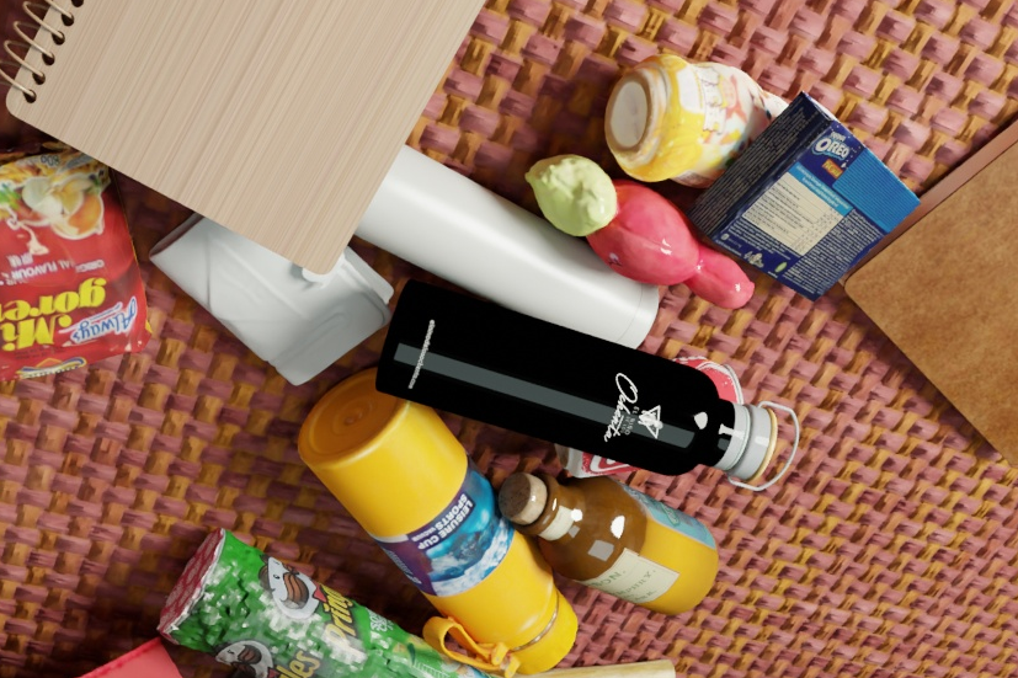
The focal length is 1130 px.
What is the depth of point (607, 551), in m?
0.672
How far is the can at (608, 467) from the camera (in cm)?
67.4
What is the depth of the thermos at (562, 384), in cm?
60.2
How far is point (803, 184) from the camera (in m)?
0.582
